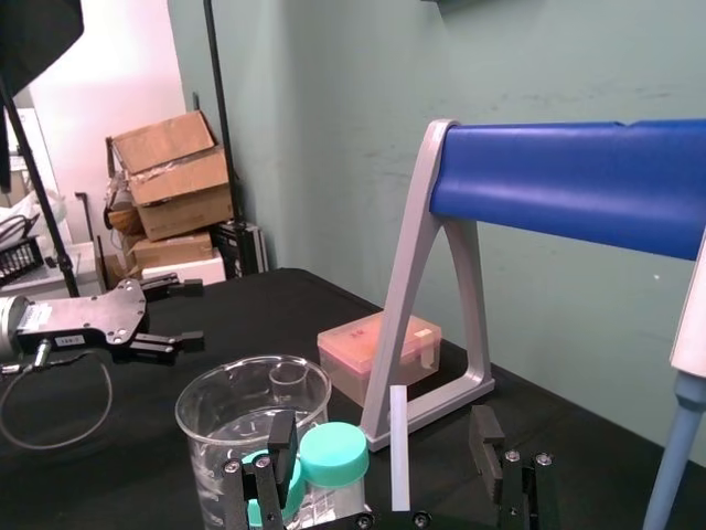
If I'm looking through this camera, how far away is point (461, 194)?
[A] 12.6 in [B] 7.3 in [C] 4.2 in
A
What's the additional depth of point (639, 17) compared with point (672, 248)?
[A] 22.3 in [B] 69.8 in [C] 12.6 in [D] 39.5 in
C
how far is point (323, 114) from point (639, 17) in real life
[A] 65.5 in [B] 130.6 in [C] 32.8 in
C
